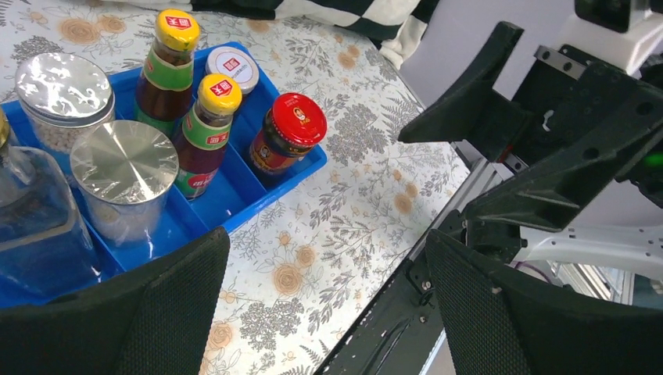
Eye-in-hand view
**Question:** Right or left: which way to slide the gripper toward the cap @ <176, 25>?
**Answer:** Left

**Question:** I'm aiming for the red-lidded jar @ <293, 130>: left or right from here?
**Answer:** Left

**Question:** Give the along-axis distance from the fingertip plane to the white-lidded jar @ <231, 62>.
**Answer:** 29.0 cm

**Question:** What lateral offset do the fingertips have to make up to be aligned with the white-lidded jar @ <231, 62>?
**Answer:** 12.0 cm left

